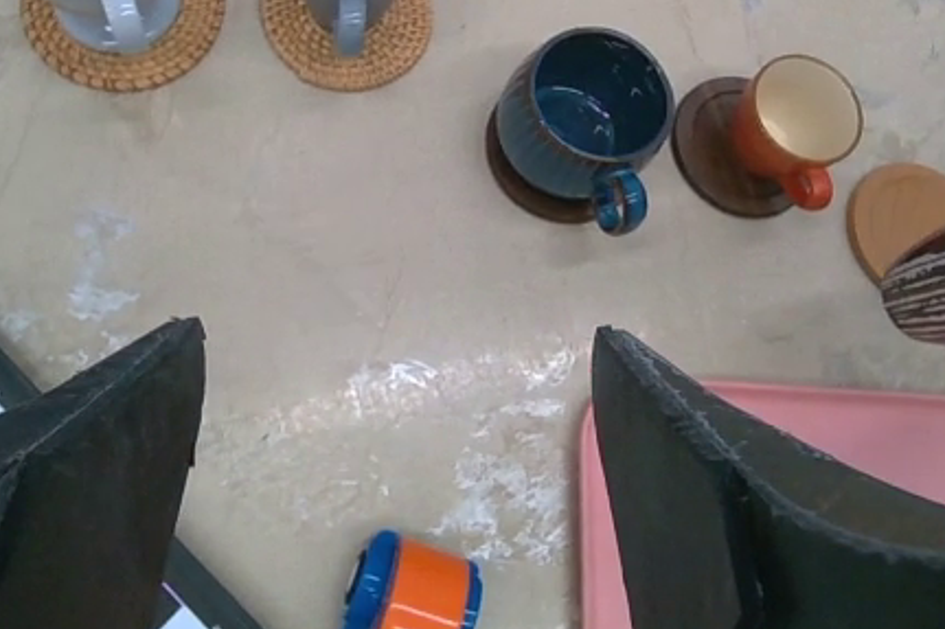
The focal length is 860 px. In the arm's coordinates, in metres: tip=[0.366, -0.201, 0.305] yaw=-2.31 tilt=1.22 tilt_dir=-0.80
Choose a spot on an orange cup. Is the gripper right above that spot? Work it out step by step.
Orange cup: at (797, 121)
Going straight down, the gripper lands at: (326, 471)
Error right in the image ≈ 0.237 m
Error up in the image ≈ 0.176 m
Image right, in the arm's axes = (cos(yaw), sin(yaw)) = (cos(-2.31), sin(-2.31)) = (-0.674, -0.739)
Image up, in the arm's axes = (-sin(yaw), cos(yaw)) = (0.739, -0.674)
Move = error right · image right + error up · image up = 0.237 · (-0.674, -0.739) + 0.176 · (0.739, -0.674) = (-0.030, -0.294) m
Target = tip + move = (0.366, -0.201) + (-0.030, -0.294) = (0.336, -0.495) m
Length of the move = √((-0.030)² + (-0.294)²) = 0.296 m
Lined up (within 0.02 m)? 0.296 ≥ 0.02, so no
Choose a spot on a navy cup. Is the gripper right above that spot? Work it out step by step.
Navy cup: at (584, 115)
Going straight down, the gripper lands at: (326, 471)
Error right in the image ≈ 0.136 m
Error up in the image ≈ 0.196 m
Image right, in the arm's axes = (cos(yaw), sin(yaw)) = (cos(-2.31), sin(-2.31)) = (-0.674, -0.739)
Image up, in the arm's axes = (-sin(yaw), cos(yaw)) = (0.739, -0.674)
Move = error right · image right + error up · image up = 0.136 · (-0.674, -0.739) + 0.196 · (0.739, -0.674) = (0.053, -0.233) m
Target = tip + move = (0.366, -0.201) + (0.053, -0.233) = (0.419, -0.434) m
Length of the move = √(0.053² + (-0.233)²) = 0.239 m
Lined up (within 0.02 m)? 0.239 ≥ 0.02, so no
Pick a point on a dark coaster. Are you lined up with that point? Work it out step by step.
Dark coaster: at (720, 180)
Going straight down, the gripper lands at: (326, 471)
Error right in the image ≈ 0.219 m
Error up in the image ≈ 0.163 m
Image right, in the arm's axes = (cos(yaw), sin(yaw)) = (cos(-2.31), sin(-2.31)) = (-0.674, -0.739)
Image up, in the arm's axes = (-sin(yaw), cos(yaw)) = (0.739, -0.674)
Move = error right · image right + error up · image up = 0.219 · (-0.674, -0.739) + 0.163 · (0.739, -0.674) = (-0.027, -0.272) m
Target = tip + move = (0.366, -0.201) + (-0.027, -0.272) = (0.339, -0.473) m
Length of the move = √((-0.027)² + (-0.272)²) = 0.273 m
Lined up (within 0.02 m)? 0.273 ≥ 0.02, so no
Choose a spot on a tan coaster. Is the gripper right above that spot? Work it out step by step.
Tan coaster: at (106, 71)
Going straight down, the gripper lands at: (326, 471)
Error right in the image ≈ -0.127 m
Error up in the image ≈ 0.201 m
Image right, in the arm's axes = (cos(yaw), sin(yaw)) = (cos(-2.31), sin(-2.31)) = (-0.674, -0.739)
Image up, in the arm's axes = (-sin(yaw), cos(yaw)) = (0.739, -0.674)
Move = error right · image right + error up · image up = -0.127 · (-0.674, -0.739) + 0.201 · (0.739, -0.674) = (0.234, -0.042) m
Target = tip + move = (0.366, -0.201) + (0.234, -0.042) = (0.600, -0.243) m
Length of the move = √(0.234² + (-0.042)²) = 0.238 m
Lined up (within 0.02 m)? 0.238 ≥ 0.02, so no
